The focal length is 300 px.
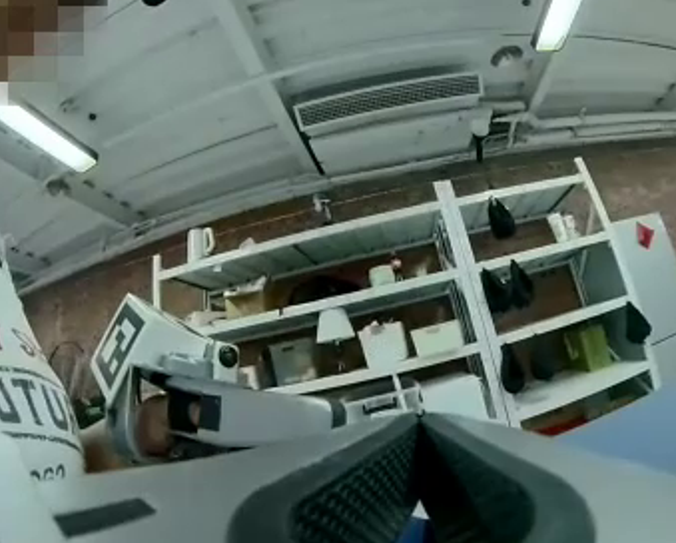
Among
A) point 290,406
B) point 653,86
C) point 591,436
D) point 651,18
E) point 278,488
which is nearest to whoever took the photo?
point 278,488

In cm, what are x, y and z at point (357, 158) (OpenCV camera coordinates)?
(12.6, -85.6, 221.7)

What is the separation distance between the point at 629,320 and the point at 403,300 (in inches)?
57.50

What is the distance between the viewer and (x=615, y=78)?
5.355 feet

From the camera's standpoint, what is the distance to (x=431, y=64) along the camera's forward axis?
173.5 centimetres

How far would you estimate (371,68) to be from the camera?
5.818 ft

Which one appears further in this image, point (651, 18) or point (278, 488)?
point (651, 18)

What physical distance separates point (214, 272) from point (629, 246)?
8.719 feet

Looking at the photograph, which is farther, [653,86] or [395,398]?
[653,86]

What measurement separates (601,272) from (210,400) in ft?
7.205

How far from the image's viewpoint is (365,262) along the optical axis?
87.97 inches

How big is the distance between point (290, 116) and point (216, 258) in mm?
1005

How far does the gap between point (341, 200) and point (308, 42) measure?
1207mm

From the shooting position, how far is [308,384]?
158.8 cm

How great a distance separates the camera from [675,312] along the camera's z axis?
1097mm

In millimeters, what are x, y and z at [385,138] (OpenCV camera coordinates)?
(307, -945, 2012)

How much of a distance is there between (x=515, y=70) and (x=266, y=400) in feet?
8.512

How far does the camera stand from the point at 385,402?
4.454 feet

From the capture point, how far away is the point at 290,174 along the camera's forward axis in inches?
106.50

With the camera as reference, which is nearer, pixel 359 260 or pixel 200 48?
pixel 200 48

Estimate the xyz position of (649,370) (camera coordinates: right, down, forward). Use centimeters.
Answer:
(172.4, 61.4, 108.1)

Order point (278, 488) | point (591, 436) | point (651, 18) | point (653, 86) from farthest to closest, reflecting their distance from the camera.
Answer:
point (653, 86) → point (651, 18) → point (591, 436) → point (278, 488)

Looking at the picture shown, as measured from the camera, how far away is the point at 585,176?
4.605 ft
